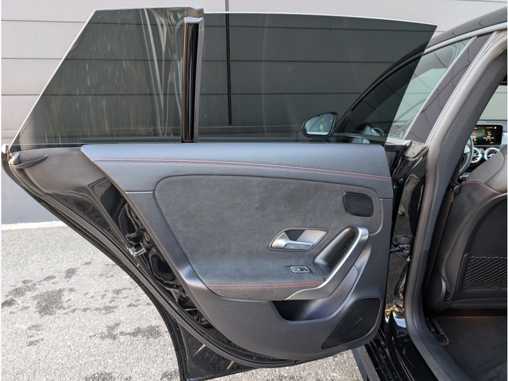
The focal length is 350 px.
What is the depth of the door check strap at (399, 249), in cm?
117.5
